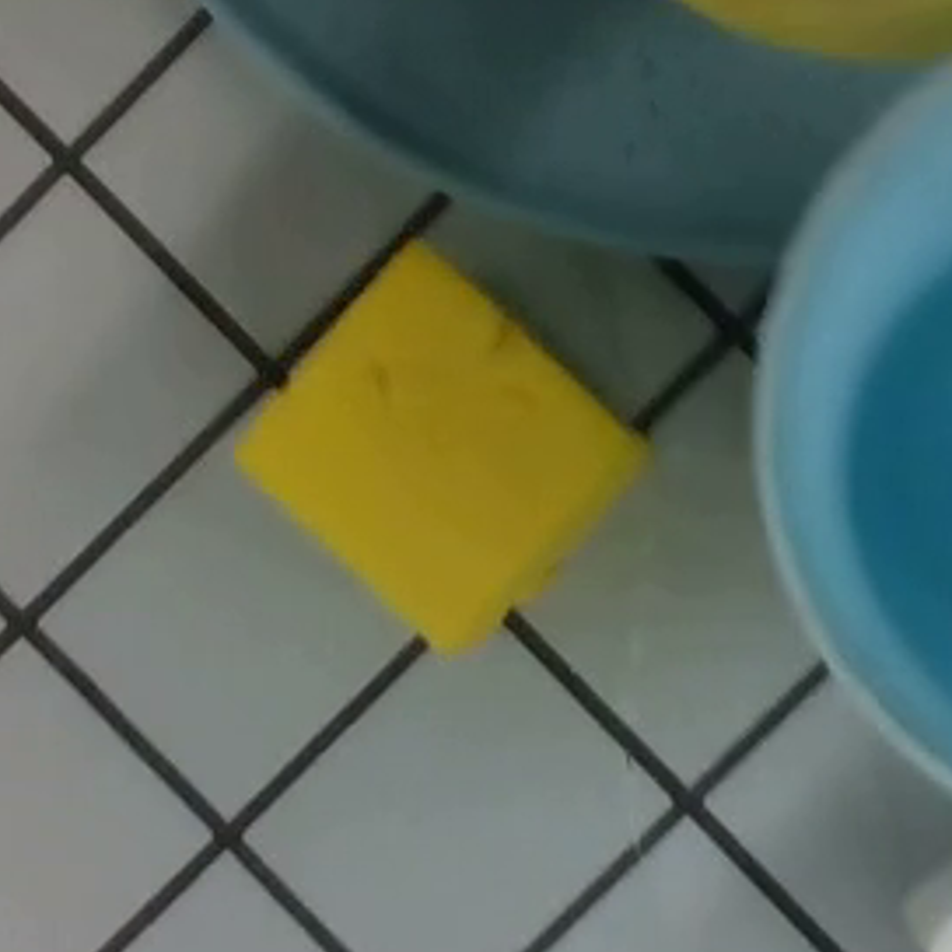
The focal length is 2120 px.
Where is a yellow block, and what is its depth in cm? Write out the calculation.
Pixel: (439, 453)
Edge pixels: (320, 343), (557, 562)
Size in pixels = sqrt((557 - 320)**2 + (562 - 343)**2) = 323 px
Real size ~ 4.1 cm
Depth = focal length * real size / size in pixels = 2120 * 4.1 / 323 = 26.9 cm
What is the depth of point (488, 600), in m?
0.268
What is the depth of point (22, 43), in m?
0.310
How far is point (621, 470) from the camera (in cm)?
27.1
